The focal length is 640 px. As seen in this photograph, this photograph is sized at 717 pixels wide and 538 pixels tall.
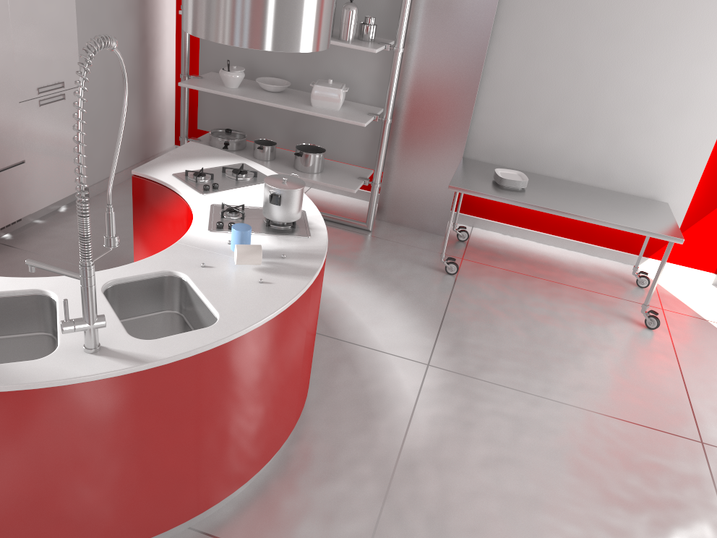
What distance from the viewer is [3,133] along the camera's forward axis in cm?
399

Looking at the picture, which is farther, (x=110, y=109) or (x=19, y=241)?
(x=110, y=109)

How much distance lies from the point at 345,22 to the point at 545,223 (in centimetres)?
235

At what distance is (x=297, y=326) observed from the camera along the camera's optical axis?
254cm

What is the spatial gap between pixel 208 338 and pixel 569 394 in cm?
231

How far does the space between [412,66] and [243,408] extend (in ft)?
10.7

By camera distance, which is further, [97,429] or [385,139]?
[385,139]

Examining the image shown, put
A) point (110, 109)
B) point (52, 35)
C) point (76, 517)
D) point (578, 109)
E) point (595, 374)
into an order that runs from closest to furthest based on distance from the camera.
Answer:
1. point (76, 517)
2. point (595, 374)
3. point (52, 35)
4. point (578, 109)
5. point (110, 109)

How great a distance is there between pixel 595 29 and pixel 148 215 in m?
3.24

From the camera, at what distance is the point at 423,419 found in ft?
10.7

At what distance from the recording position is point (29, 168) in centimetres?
428

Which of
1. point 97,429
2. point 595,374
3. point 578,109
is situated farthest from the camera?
point 578,109

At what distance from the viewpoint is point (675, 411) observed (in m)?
3.62

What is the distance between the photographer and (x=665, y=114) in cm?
453

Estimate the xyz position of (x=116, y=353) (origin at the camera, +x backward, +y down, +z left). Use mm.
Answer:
(-1981, 260, 747)

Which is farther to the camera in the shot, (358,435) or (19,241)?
(19,241)

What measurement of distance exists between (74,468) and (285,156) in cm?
359

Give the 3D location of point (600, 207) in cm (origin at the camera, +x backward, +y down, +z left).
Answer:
(-443, -43, -167)

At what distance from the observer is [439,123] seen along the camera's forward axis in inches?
194

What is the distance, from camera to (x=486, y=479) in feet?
9.68

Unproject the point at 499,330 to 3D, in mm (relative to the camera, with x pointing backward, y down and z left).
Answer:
(-4114, 397, -902)

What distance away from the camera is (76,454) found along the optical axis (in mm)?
1986

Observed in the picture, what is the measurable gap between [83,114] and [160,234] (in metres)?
1.87
